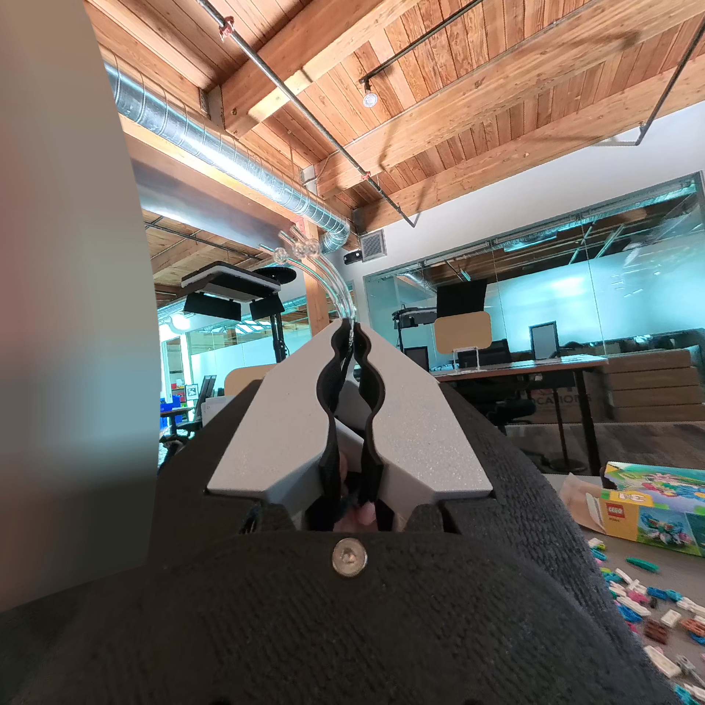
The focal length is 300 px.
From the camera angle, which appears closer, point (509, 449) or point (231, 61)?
point (509, 449)

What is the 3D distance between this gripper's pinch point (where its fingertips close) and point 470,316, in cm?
184.1

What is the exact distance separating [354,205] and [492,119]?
1.982 meters

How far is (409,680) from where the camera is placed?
0.038 m

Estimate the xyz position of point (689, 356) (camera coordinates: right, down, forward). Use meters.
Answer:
(3.381, 0.042, 2.965)

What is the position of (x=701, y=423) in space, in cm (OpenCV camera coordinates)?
(342.8, 69.5, 290.8)

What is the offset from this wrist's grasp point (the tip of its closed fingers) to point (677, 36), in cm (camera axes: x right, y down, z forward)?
(279.8, -270.2, 239.2)

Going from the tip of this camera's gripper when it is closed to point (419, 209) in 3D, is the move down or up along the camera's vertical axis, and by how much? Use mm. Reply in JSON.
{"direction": "up", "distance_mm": 1989}

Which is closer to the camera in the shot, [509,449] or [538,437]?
[509,449]

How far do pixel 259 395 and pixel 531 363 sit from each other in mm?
2207

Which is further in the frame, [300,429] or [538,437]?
[538,437]

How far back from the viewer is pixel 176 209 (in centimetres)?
233.2

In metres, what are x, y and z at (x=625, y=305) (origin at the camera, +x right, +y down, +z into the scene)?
(2.944, -0.506, 3.194)

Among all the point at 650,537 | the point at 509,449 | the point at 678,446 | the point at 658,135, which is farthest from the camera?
the point at 658,135

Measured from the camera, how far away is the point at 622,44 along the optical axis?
2137 millimetres

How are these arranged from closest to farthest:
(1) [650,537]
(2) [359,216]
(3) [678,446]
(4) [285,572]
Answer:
(4) [285,572]
(1) [650,537]
(3) [678,446]
(2) [359,216]

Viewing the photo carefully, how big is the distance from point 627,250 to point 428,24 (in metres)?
2.921

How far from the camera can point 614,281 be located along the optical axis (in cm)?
323.0

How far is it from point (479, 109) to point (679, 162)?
214.5 centimetres

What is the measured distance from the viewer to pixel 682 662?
0.279 m

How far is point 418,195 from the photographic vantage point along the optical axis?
4.132 metres

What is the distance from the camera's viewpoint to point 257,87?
2217mm

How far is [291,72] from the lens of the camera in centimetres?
205.3

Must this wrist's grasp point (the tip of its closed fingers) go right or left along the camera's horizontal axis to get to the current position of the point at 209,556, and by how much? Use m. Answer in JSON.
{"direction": "left", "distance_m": 0.024}

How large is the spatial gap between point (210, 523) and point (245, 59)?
10.665 feet

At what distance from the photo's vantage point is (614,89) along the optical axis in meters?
3.009

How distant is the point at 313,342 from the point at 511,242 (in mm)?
4381
